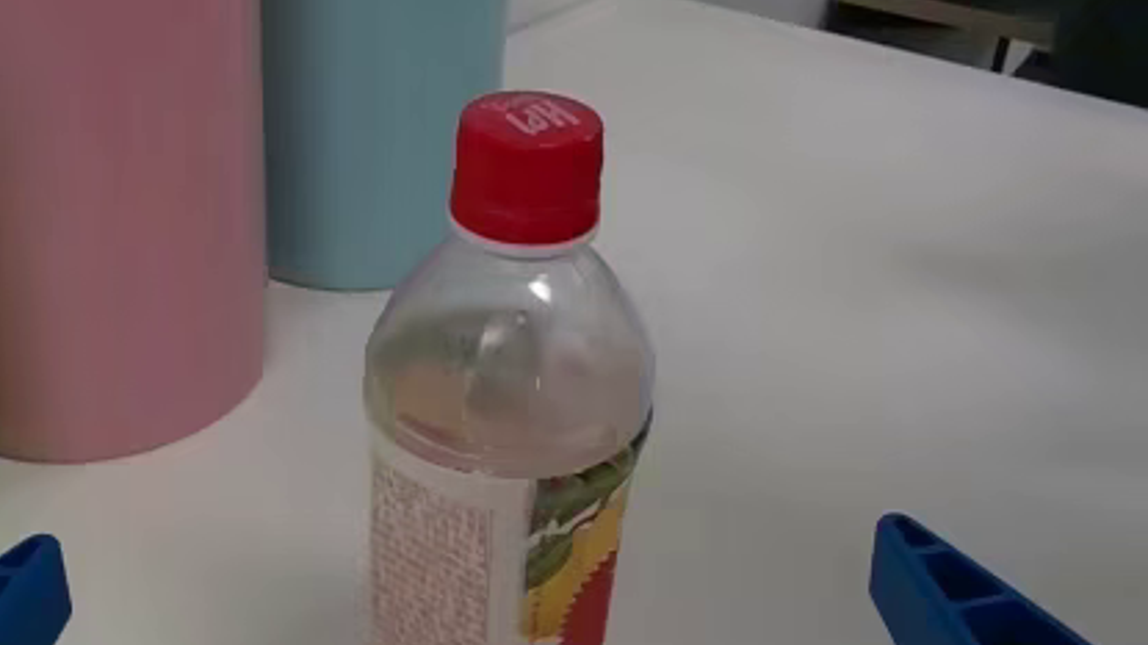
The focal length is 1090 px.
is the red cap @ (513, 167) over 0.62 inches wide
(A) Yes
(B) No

A

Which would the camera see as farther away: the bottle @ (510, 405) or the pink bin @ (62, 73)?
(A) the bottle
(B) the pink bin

B

